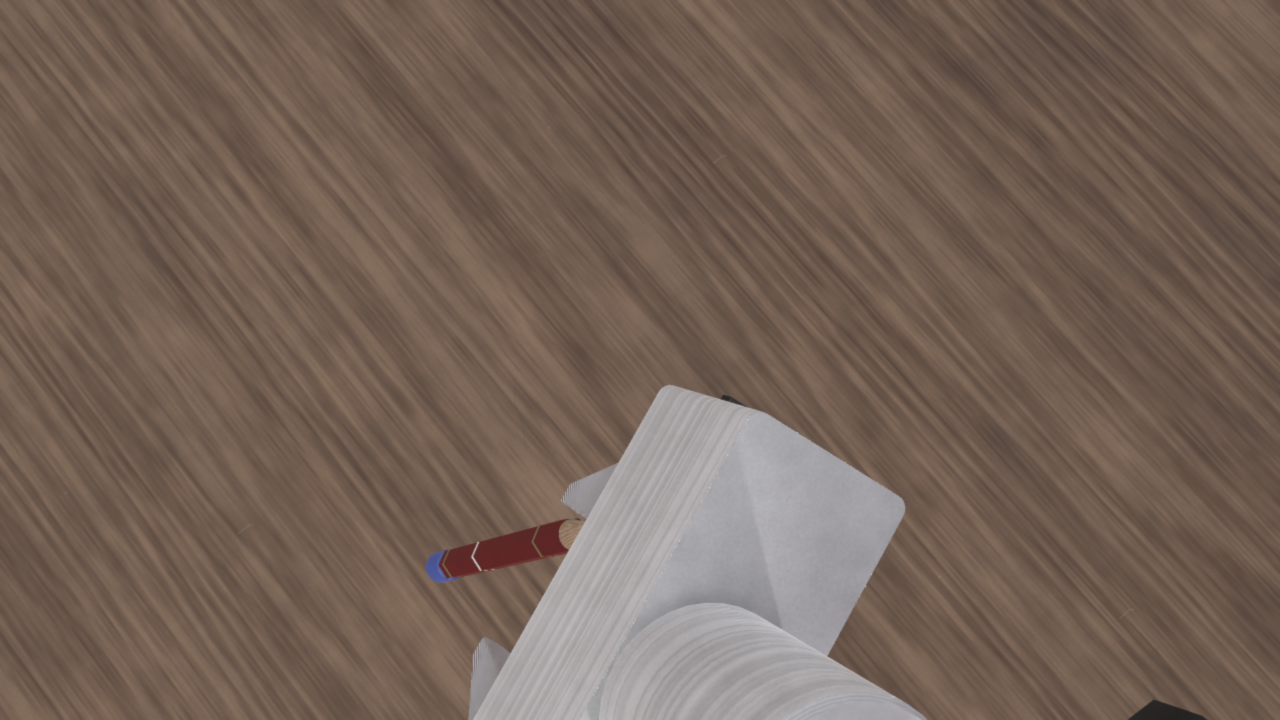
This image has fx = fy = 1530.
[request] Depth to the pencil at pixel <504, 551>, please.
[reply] 18.1 in
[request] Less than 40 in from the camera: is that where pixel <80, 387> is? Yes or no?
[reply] yes
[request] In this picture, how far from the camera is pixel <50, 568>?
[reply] 30.6 in
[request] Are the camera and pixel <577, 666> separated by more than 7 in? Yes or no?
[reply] yes
